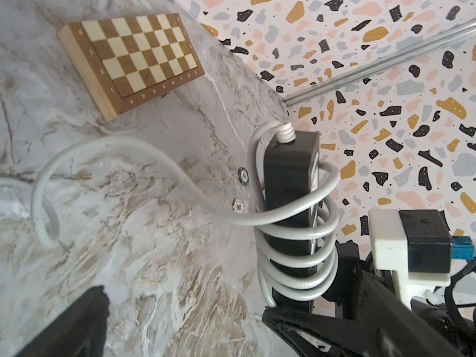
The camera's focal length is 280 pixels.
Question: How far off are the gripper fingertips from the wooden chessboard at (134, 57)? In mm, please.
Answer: about 400 mm

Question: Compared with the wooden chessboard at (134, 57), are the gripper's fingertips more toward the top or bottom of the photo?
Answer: bottom

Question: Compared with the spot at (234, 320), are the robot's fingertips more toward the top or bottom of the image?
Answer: top

